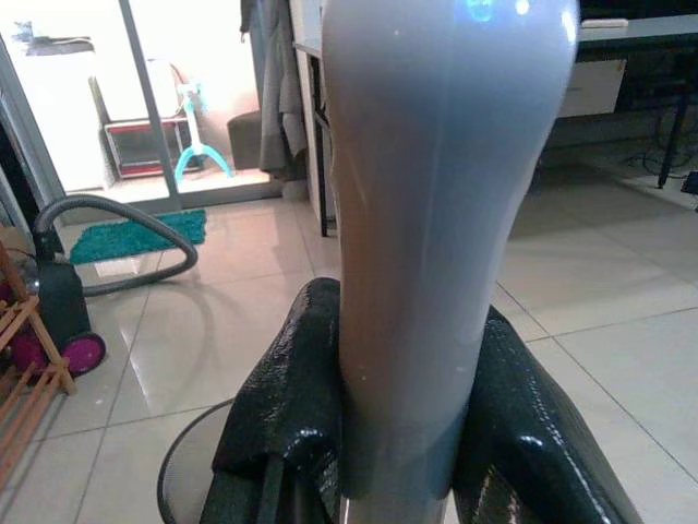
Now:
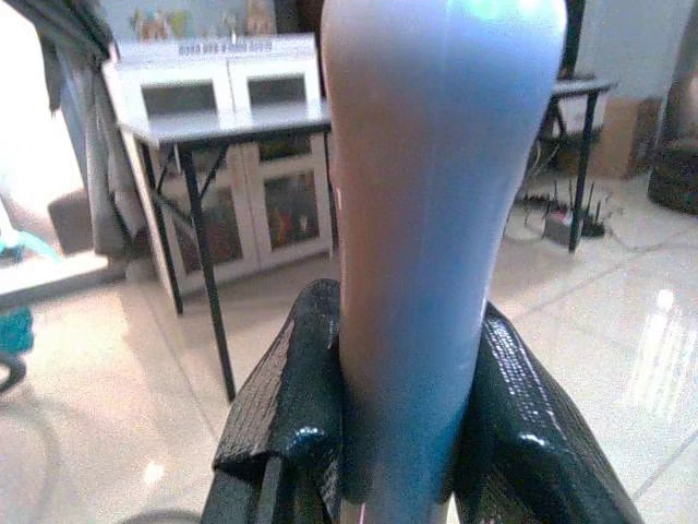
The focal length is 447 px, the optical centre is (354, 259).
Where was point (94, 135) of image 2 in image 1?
[273, 57]
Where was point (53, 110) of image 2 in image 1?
[243, 33]
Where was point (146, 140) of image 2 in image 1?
[318, 59]
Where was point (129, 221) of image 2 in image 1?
[292, 142]
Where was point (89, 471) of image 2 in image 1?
[233, 350]
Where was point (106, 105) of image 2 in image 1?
[287, 26]
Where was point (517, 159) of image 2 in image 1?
on the gripper
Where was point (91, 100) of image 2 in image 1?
[275, 22]
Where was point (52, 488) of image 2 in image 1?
[205, 356]
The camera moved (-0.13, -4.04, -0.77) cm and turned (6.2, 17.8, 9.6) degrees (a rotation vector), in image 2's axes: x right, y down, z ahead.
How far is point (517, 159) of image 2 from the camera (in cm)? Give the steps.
Same point in image 1: it moves with the camera, so can't triangulate
Estimated depth ~ 5.7 cm
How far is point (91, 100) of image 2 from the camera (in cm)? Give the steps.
Same point in image 1: (275, 22)
Lens distortion: small
Without the rotation = (275, 22) rotated by (-6.2, -17.8, -9.6) degrees = (88, 86)
Shift in y = 86 - 100 = -14 px
Pixels from centre = 86 - 259 = -173 px
Depth = (focal length * move down - pixels from centre * move ahead) / shift = (447 * (-4.04) - (-173) * (-0.77)) / (-14) = (-1805.88 - 133.21) / (-14) = -1939.09 / (-14) = 138.5 cm
